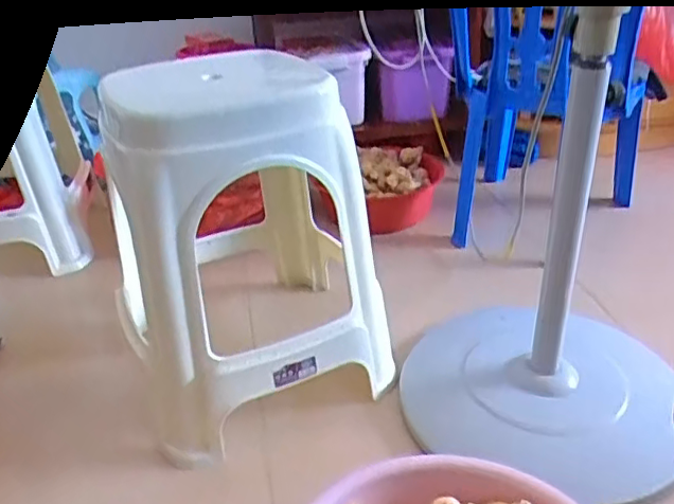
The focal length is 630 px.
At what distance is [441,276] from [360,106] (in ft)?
1.98

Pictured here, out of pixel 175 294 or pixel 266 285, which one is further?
pixel 266 285

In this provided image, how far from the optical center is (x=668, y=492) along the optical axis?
2.371ft

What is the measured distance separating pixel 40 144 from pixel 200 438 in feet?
2.31

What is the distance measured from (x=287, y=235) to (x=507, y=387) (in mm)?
452

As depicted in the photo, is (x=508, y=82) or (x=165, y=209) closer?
(x=165, y=209)

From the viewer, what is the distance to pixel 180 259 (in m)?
0.72

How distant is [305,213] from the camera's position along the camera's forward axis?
3.407 feet

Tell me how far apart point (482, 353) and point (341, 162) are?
1.578 feet

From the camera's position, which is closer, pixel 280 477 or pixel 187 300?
pixel 187 300

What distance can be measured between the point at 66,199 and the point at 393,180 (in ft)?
2.23

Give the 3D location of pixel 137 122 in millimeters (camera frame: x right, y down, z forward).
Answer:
(-213, -139, 671)

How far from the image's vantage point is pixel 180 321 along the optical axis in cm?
75.8

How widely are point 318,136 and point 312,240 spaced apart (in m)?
0.37

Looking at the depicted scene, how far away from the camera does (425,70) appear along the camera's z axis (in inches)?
55.88

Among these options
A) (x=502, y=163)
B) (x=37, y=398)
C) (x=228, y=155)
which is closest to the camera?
(x=228, y=155)

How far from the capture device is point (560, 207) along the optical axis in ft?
3.36

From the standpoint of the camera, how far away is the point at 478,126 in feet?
4.22

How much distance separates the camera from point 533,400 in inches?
32.51

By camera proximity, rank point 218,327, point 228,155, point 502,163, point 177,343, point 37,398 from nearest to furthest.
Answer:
point 228,155
point 177,343
point 37,398
point 218,327
point 502,163

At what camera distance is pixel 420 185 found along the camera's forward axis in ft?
4.49

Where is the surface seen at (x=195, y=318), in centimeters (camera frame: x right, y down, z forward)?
(-16.9, 7.9, 74.9)

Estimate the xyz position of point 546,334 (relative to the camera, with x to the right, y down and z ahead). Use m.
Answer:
(0.400, 0.157, 1.202)
